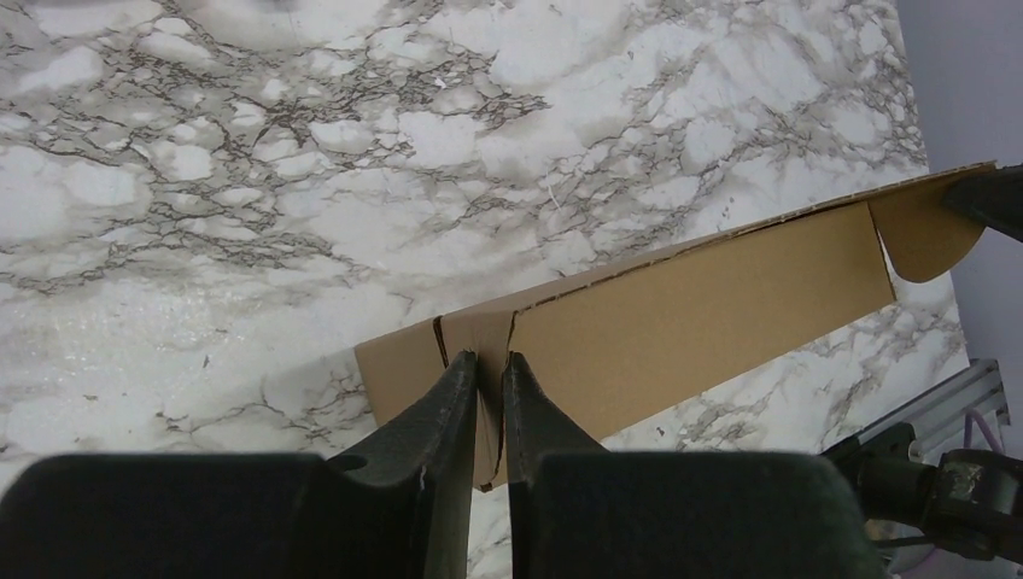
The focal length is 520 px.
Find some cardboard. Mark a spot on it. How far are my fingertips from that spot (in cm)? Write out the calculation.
Where the fingertips would meet: pixel (490, 362), depth ≈ 14.9 cm
Cardboard: pixel (641, 331), depth ≈ 19.6 cm
Forward = object depth − fingertip depth = 19.6 − 14.9 = 4.7 cm
Right of the fingertips ≈ 5.4 cm
Down from the fingertips ≈ -0.6 cm
Total distance = √(forward² + right² + down²) = √(4.7² + 5.4² + (-0.6)²) = 7.2 cm
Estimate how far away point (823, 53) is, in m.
0.584
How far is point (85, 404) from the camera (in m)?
0.275
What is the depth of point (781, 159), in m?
0.538
